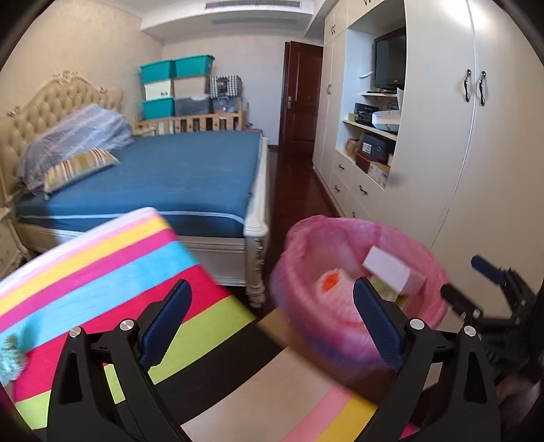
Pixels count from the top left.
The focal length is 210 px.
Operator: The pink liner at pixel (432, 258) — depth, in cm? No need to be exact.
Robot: 25 centimeters.
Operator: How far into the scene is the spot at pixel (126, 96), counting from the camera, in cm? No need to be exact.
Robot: 207 centimeters.
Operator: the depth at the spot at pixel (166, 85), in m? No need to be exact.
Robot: 2.36 meters.
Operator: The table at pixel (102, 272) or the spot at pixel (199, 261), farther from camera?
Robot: The spot at pixel (199, 261).
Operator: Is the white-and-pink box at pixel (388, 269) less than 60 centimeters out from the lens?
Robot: Yes.
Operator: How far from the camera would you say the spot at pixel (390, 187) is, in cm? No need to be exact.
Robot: 97 centimeters.
